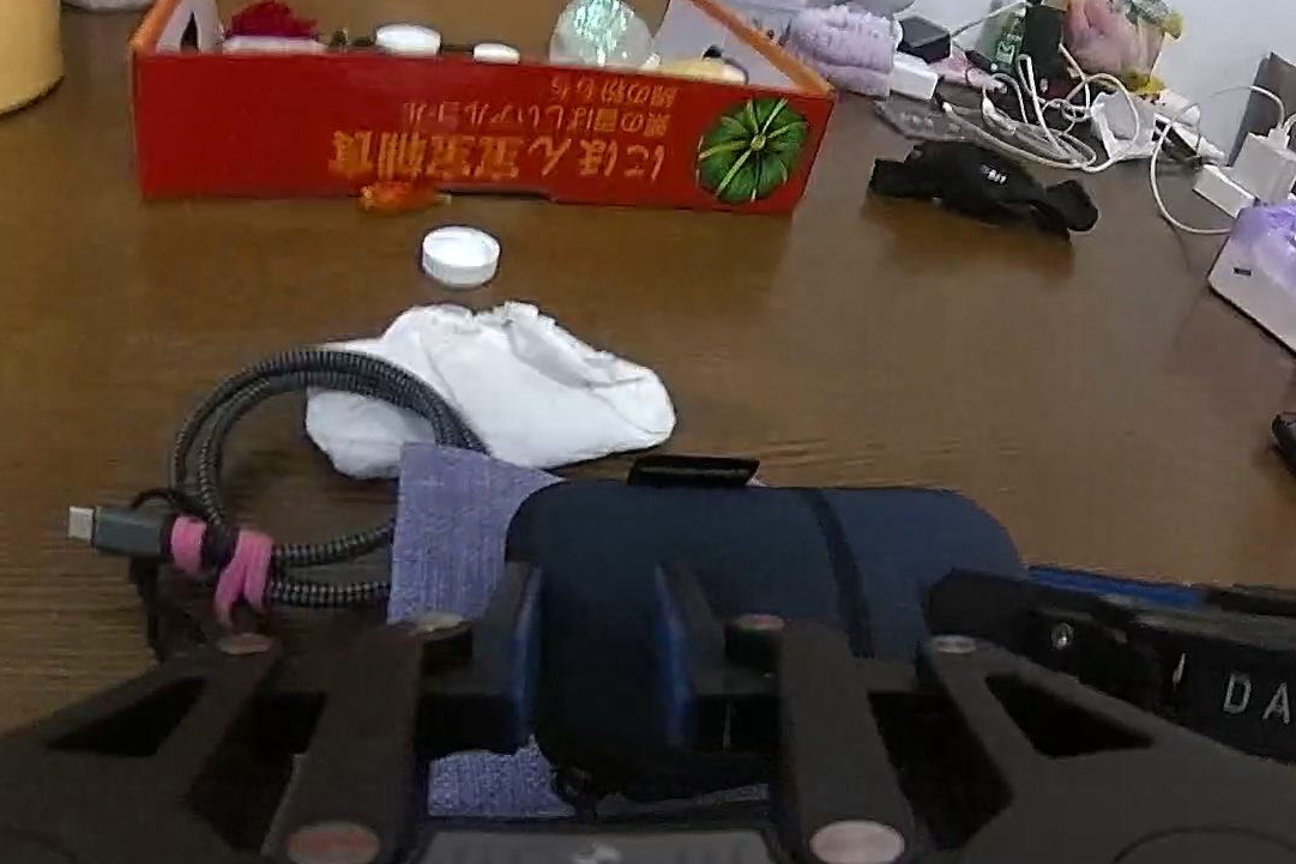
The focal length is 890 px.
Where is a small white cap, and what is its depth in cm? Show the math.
Location: (463, 255)
Edges: (418, 254), (498, 262)
Span in pixels = √((498 − 418)² + (262 − 254)²) = 80 px
Real span ≈ 3.1 cm
Distance from the camera = focal length × real span ÷ span in pixels = 890 × 3.1 ÷ 80 = 34.5 cm
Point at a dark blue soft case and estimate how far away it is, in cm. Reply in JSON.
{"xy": [778, 541], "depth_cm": 18.7}
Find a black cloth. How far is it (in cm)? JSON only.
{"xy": [982, 187], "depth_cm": 49.9}
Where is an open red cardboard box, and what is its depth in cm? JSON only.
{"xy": [478, 145], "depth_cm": 38.1}
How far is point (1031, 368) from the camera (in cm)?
38.5
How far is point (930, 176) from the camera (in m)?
0.501
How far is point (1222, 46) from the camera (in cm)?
93.1
